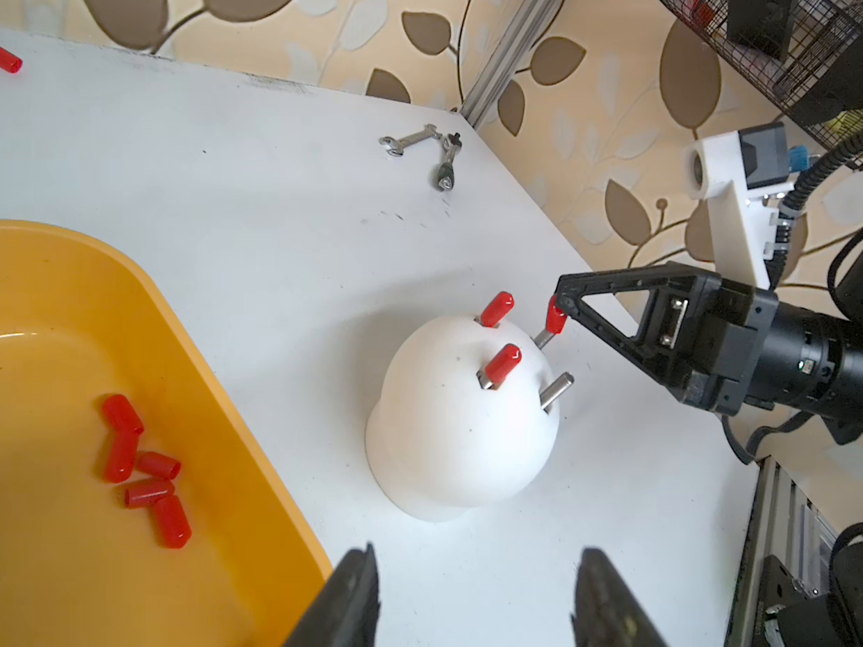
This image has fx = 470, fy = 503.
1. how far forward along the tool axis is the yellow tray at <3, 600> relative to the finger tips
That'd be 0.053 m.
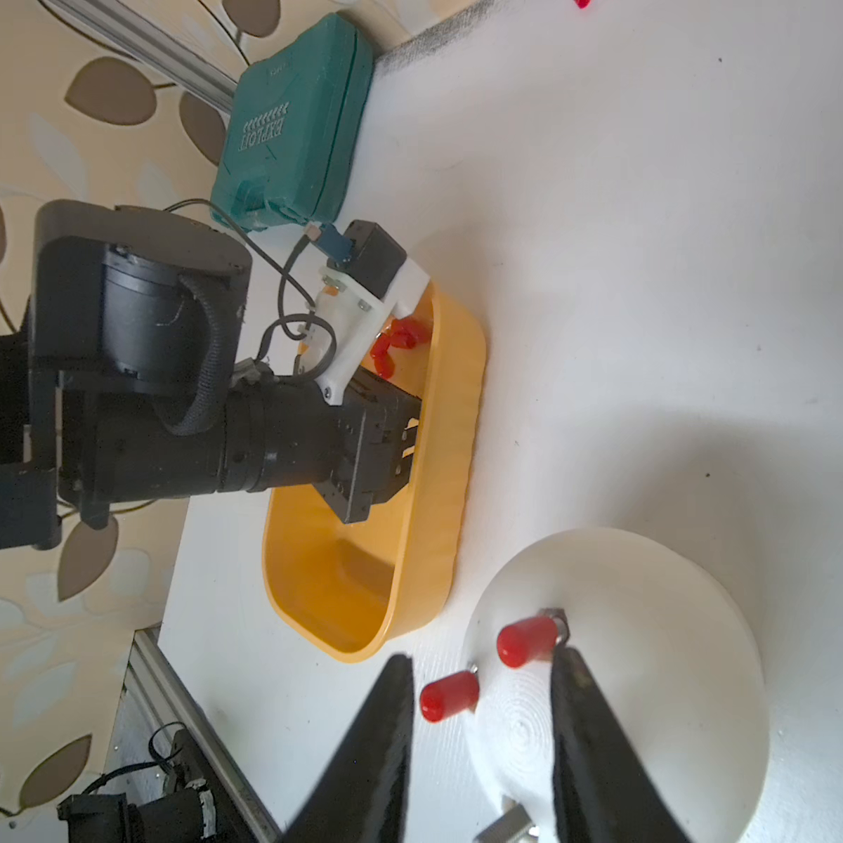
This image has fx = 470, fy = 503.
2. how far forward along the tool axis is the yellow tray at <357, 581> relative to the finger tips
That'd be 0.233 m.
